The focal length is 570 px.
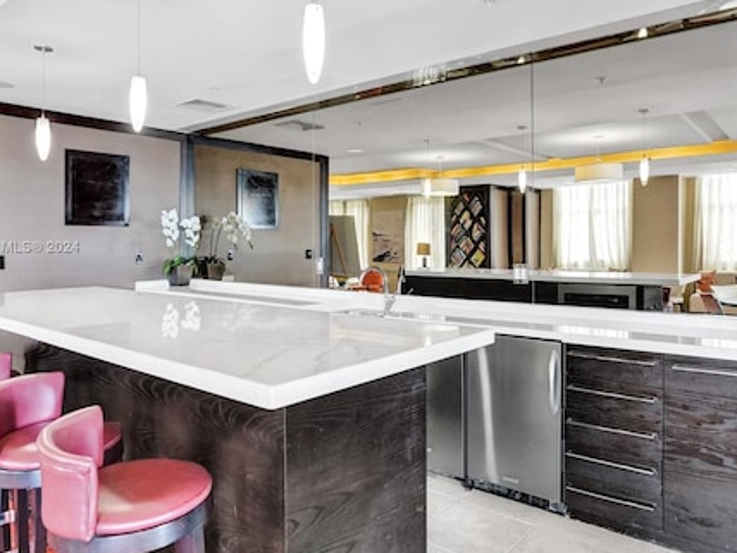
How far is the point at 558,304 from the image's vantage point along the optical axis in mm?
3178

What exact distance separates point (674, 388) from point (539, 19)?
1.86m

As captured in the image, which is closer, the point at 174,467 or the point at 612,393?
the point at 174,467

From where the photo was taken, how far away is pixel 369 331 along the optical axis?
1.92 meters

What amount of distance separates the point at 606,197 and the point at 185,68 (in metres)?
2.75

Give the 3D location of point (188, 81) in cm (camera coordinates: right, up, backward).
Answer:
(-126, 137, -405)

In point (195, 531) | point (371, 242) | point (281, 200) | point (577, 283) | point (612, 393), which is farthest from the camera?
point (281, 200)

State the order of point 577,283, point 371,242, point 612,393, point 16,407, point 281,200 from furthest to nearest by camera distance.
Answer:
point 281,200 → point 371,242 → point 577,283 → point 612,393 → point 16,407

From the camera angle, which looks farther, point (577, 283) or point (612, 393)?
point (577, 283)

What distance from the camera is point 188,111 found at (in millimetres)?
4933

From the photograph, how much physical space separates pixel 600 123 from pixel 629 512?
1.99 meters

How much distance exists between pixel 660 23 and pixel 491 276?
5.31 ft

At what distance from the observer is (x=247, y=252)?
5.47 m

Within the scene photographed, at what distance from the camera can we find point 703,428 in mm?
2255

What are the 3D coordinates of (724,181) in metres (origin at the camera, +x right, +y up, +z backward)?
(1.66, 0.44, -2.52)

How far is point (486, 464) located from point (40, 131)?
3341 millimetres

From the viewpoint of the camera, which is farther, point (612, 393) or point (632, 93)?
point (632, 93)

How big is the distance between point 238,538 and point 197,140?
4909mm

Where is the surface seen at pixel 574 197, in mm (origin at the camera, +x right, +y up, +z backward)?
(1146, 440, -3063)

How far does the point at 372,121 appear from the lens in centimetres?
426

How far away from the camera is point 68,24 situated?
2.97m

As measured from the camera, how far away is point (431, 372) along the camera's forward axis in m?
3.15

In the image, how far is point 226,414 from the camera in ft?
5.39
